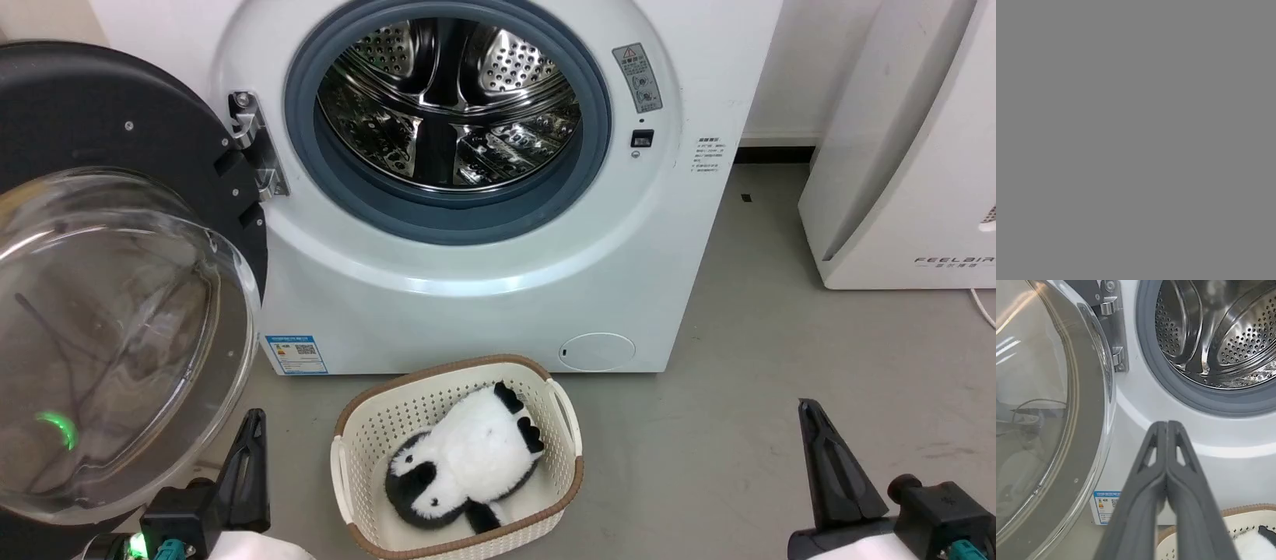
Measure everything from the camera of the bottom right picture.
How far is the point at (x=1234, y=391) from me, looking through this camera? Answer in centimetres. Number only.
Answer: 48.8
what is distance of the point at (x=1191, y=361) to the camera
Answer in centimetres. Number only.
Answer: 82.3
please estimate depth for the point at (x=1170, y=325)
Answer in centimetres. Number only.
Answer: 76.3
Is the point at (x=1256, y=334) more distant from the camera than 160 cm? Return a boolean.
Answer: false
